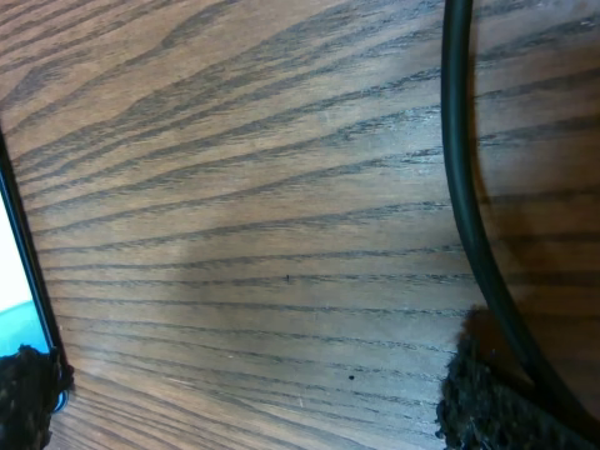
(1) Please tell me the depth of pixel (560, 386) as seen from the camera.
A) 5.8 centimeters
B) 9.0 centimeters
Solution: B
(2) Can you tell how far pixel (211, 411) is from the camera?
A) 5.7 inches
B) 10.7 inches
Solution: A
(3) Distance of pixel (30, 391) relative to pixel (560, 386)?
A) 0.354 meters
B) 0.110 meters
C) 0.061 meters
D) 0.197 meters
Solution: B
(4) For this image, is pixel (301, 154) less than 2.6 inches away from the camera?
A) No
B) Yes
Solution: A
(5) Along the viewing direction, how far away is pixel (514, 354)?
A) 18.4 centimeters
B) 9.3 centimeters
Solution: B
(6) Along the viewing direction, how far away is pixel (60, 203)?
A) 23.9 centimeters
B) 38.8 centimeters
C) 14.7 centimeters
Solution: C
